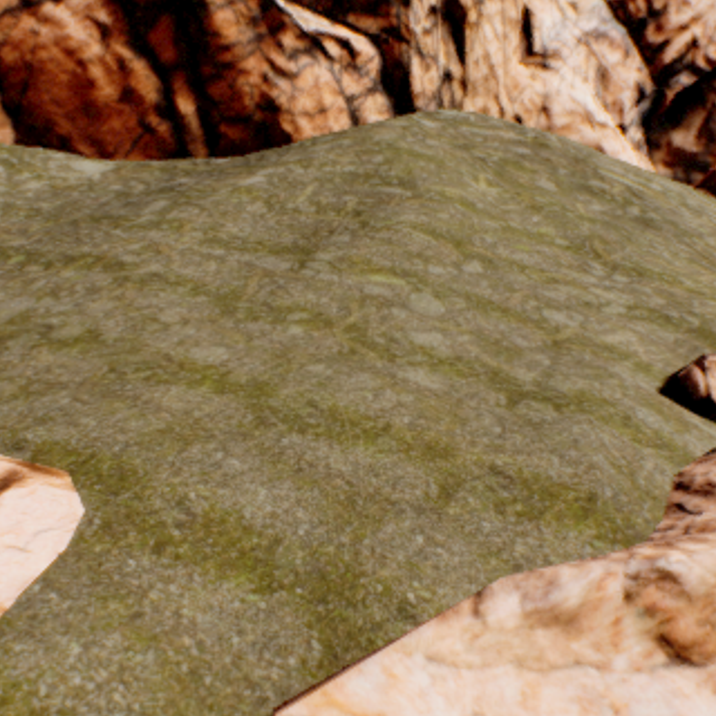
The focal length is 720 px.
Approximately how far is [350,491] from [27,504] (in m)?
3.89

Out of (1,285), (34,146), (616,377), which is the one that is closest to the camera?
(616,377)

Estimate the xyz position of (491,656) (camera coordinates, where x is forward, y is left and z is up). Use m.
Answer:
(6.36, -1.20, -2.71)

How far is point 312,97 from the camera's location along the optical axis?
95.5 ft

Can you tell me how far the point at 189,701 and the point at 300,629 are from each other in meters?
1.33

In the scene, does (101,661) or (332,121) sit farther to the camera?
(332,121)

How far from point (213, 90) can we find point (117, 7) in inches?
174

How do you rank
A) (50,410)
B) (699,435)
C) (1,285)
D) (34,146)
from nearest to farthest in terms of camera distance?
(50,410), (699,435), (1,285), (34,146)

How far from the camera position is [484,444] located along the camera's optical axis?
1055 cm

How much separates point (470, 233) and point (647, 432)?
9.47 meters

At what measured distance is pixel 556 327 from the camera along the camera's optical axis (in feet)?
50.3

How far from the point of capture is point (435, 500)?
921cm

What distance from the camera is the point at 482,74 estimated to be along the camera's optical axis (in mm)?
35295

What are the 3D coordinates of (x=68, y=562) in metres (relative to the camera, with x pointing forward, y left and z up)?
(7.58, 3.14, -2.23)

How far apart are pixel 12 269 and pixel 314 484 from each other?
11582mm

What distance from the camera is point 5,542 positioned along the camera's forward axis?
7637 mm

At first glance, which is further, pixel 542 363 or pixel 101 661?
pixel 542 363

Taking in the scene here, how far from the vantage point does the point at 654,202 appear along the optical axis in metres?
26.4

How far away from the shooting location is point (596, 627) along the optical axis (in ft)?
22.6

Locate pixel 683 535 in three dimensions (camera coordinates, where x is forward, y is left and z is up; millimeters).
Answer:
(8703, -3957, -2190)

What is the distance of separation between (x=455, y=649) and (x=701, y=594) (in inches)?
101

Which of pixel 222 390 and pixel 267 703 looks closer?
pixel 267 703

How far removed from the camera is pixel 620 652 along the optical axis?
6.77m
